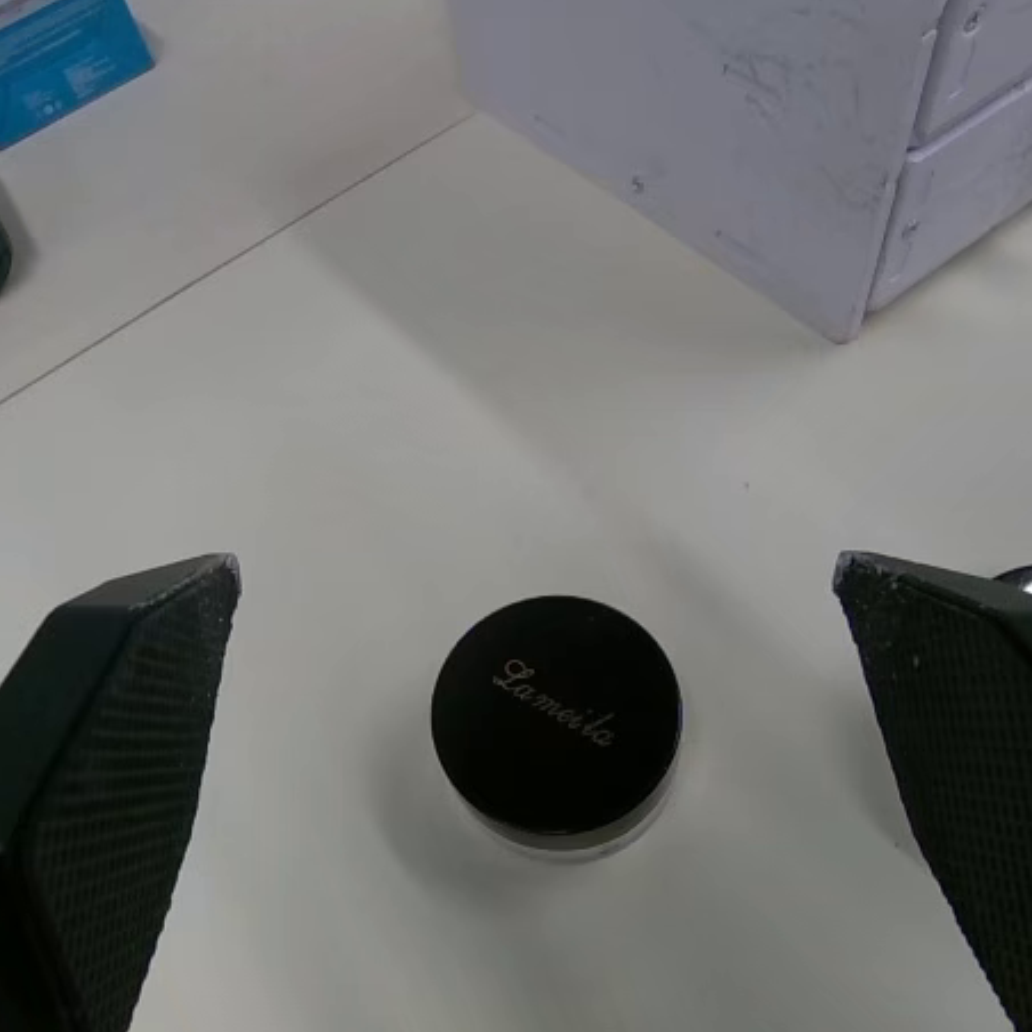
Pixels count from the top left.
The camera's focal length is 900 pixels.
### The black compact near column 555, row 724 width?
~52 mm

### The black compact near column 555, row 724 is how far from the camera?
~187 mm

